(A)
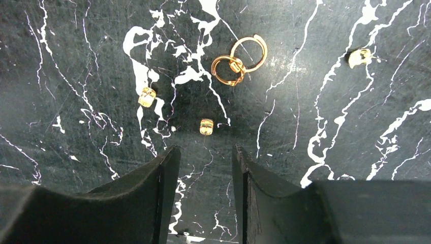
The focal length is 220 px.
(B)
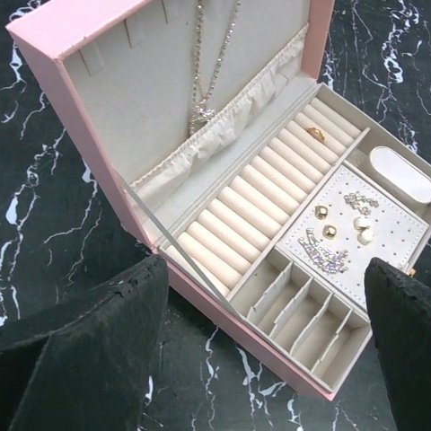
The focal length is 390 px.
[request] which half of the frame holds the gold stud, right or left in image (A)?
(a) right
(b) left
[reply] b
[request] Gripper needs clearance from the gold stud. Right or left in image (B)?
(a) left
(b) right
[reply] a
